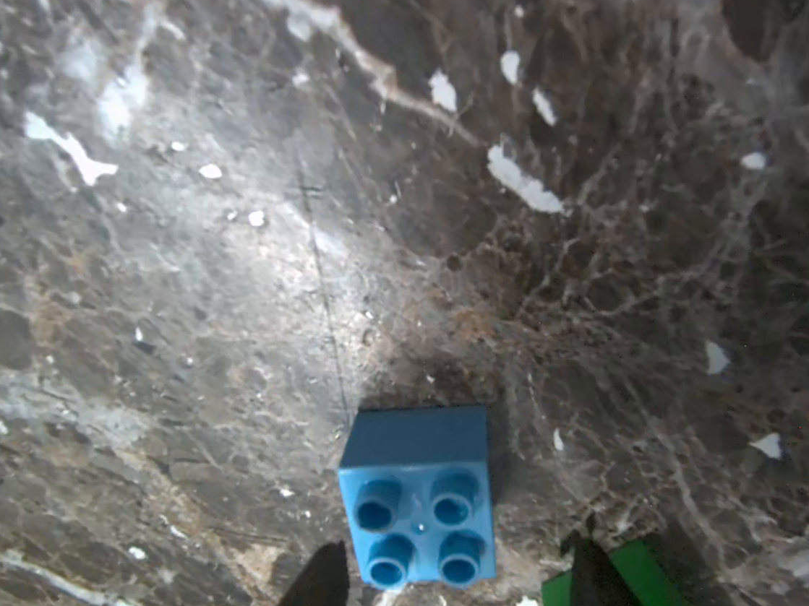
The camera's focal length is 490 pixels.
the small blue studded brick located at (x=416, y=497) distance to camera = 0.10 meters.
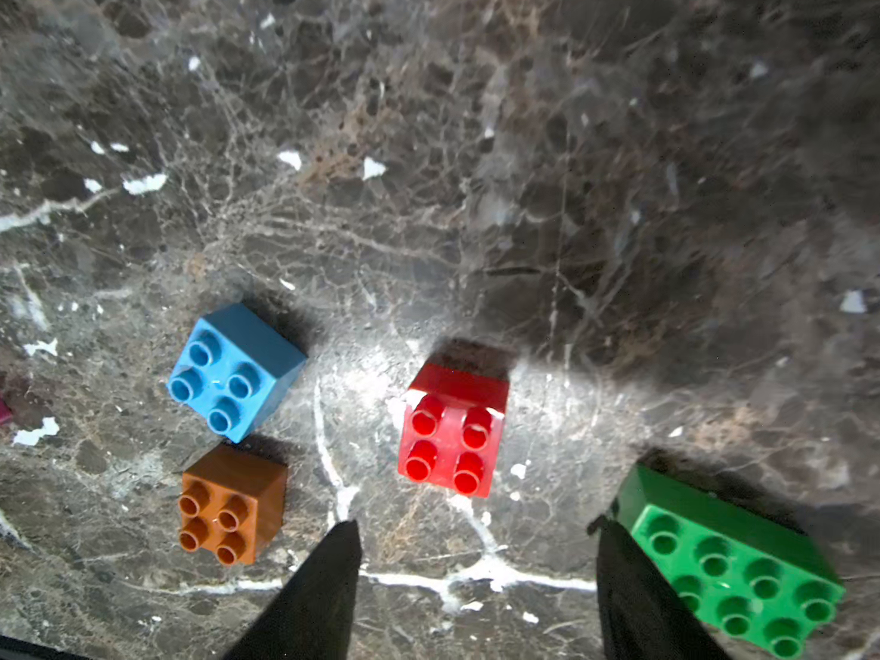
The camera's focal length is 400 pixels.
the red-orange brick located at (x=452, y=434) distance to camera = 0.13 meters.
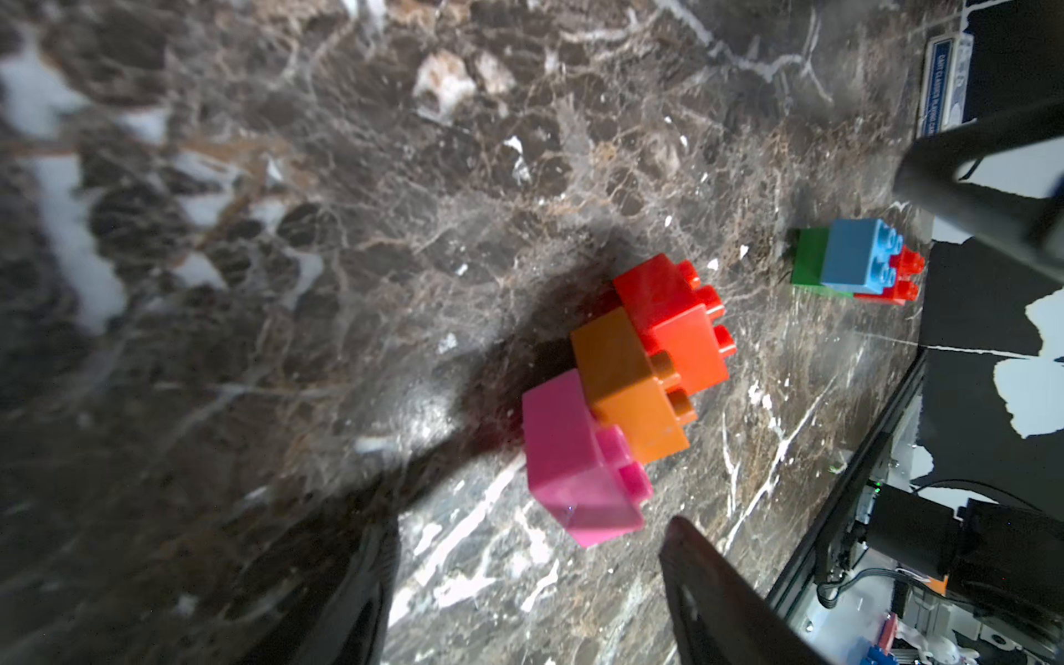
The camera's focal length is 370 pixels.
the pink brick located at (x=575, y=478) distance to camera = 0.09 meters.
